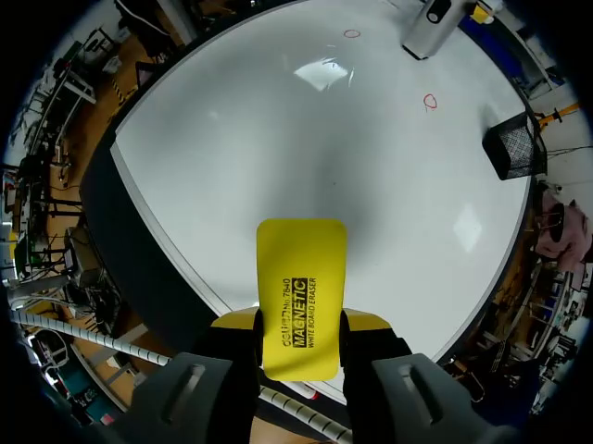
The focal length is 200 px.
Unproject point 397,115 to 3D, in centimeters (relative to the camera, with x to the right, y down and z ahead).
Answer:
(11.0, -12.7, 17.7)

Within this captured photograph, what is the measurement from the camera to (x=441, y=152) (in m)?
0.177

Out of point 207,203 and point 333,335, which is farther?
point 207,203

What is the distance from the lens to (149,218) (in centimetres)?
17.6

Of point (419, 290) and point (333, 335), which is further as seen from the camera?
point (419, 290)

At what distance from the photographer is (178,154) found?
0.176m

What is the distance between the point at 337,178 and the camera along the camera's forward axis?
17.7cm

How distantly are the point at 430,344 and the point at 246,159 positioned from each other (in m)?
0.313

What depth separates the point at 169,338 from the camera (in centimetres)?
17.7

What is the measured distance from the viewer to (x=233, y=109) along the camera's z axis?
17.6 centimetres

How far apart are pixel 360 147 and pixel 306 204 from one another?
0.264 ft

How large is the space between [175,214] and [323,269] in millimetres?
170

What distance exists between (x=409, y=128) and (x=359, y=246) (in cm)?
14.7

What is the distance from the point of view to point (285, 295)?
0.309 ft

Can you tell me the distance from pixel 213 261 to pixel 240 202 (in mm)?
64

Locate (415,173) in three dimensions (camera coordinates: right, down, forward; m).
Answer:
(0.122, -0.057, 0.178)

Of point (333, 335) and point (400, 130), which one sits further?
point (400, 130)

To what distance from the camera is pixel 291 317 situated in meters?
0.094

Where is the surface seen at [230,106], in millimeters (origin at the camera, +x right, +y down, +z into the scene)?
(-78, -132, 176)

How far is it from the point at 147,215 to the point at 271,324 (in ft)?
0.635

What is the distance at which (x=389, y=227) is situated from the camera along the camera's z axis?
178 mm
